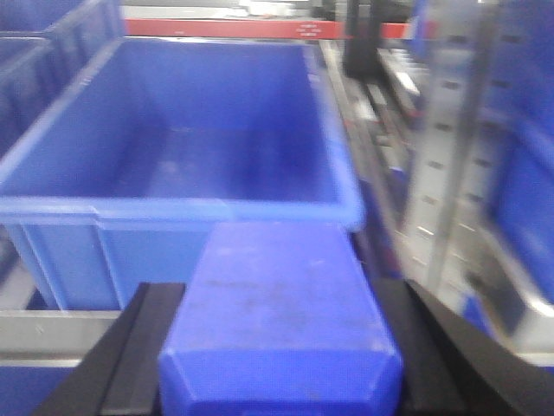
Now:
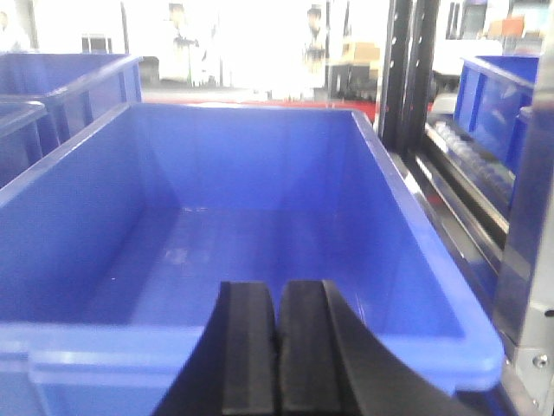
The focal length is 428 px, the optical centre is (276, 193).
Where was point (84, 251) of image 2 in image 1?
[100, 162]
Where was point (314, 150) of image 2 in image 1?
[277, 79]
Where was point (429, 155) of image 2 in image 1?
[383, 81]
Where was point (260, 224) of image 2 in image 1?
[235, 141]
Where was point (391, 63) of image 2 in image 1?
out of view
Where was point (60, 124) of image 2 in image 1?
[61, 57]
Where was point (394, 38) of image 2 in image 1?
out of view
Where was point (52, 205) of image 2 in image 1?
[77, 127]
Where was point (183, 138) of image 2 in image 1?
[168, 69]
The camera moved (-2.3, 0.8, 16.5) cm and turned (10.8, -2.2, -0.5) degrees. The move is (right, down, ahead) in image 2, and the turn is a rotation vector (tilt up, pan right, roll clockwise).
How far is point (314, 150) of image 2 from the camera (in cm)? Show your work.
Match in image 1: (277, 79)
Lens distortion: small
With the camera's turn undone = (277, 79) rotated by (-10.8, 2.2, 0.5) degrees = (294, 162)
Parallax in x = 294 - 314 = -20 px
Pixels from centre = 294 - 276 = 18 px
Depth = (focal length · move right - pixels from centre · move ahead) / parallax = (428 · (-2.3) - 18 · 16.5) / (-20) = (-984.4 - 297) / (-20) = -1281.4 / (-20) = 64.1 cm
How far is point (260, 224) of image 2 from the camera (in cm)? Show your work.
Match in image 1: (235, 141)
Lens distortion: small
With the camera's turn undone = (235, 141) rotated by (-10.8, 2.2, 0.5) degrees = (252, 222)
Parallax in x = 252 - 260 = -8 px, too small to triangulate
Estimated depth ≈ 63.2 cm
